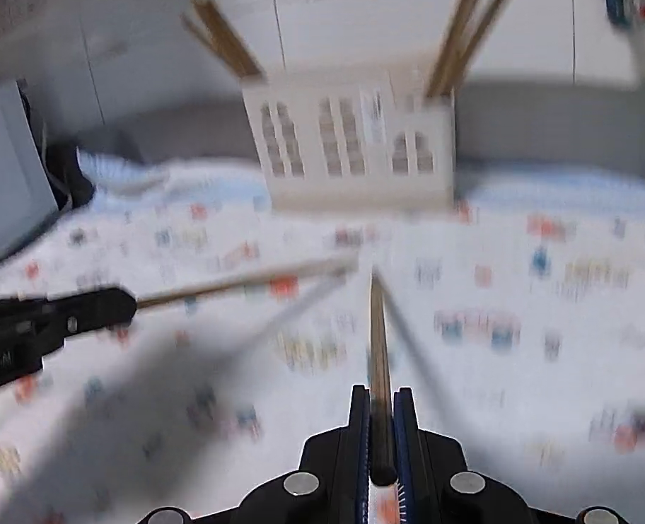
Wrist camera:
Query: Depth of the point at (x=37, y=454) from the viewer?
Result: 230 millimeters.
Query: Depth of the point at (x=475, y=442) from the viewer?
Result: 194 millimeters.
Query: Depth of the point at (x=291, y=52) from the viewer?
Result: 477 millimeters.
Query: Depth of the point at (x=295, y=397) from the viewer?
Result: 243 millimeters.
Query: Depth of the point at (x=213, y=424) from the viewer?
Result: 236 millimeters.
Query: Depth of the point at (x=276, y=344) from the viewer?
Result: 285 millimeters.
